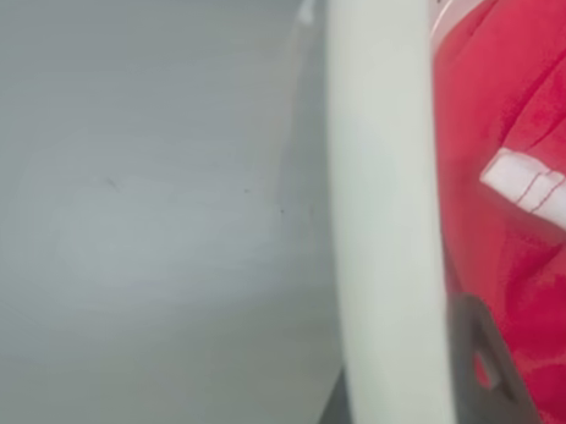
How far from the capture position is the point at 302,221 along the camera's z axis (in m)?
0.23

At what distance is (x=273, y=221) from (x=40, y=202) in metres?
0.08

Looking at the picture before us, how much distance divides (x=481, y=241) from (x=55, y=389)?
0.17 m

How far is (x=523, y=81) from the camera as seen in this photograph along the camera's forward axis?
168mm

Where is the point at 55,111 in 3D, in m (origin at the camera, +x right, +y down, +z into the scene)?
(-0.077, -0.034, 0.241)

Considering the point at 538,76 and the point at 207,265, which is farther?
the point at 207,265

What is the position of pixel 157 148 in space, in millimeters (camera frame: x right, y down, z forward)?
(-43, -22, 238)

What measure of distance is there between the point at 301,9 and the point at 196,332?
126mm

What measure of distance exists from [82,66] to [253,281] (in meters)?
0.10

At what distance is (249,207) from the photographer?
9.27 inches

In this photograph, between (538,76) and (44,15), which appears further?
(44,15)

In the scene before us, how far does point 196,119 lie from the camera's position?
23.7 cm

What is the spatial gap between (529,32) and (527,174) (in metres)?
0.04

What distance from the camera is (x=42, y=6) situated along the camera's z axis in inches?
9.48

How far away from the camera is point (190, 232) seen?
0.779 feet

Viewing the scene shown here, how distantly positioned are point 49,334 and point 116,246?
0.04m

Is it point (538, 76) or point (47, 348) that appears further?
point (47, 348)

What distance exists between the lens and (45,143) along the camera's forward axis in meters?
0.24

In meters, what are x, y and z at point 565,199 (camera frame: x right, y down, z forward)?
(0.075, -0.004, 0.152)

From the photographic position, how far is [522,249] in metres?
0.17

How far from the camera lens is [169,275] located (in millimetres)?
238
